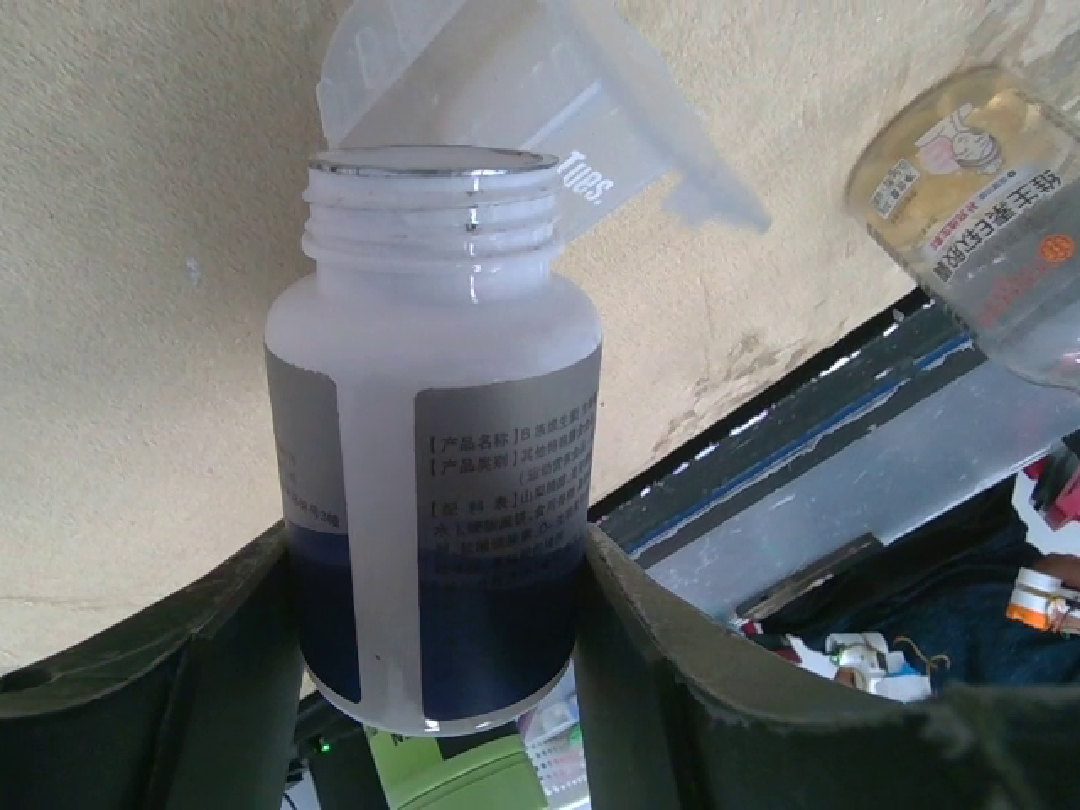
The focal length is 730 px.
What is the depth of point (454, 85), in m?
0.123
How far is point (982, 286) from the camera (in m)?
0.179
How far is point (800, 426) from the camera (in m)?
0.351
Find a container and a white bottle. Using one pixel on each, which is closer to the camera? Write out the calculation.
Container: at (1008, 206), depth: about 17.3 cm
White bottle: at (431, 341), depth: about 9.0 cm
Comparison: 9.0 < 17.3
Closer to the camera: white bottle
